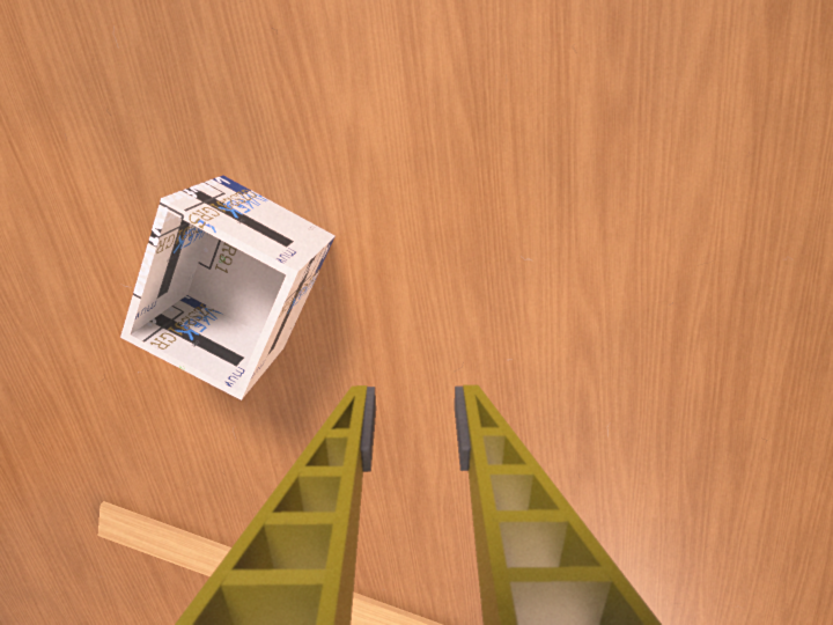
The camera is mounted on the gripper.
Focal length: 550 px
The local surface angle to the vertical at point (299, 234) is 0 degrees.
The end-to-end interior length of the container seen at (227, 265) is 6.8 centimetres.
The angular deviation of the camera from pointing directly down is 25 degrees.
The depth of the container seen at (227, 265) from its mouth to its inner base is 5.1 centimetres.
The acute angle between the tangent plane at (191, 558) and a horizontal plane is 0 degrees.
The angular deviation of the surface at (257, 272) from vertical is 90 degrees.
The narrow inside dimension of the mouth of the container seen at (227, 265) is 5.6 centimetres.
